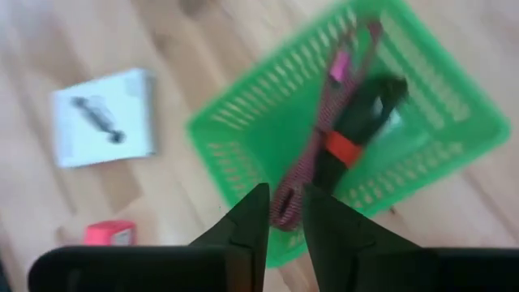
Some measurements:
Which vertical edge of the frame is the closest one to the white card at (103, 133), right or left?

left

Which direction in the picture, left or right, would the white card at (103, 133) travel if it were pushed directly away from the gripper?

left

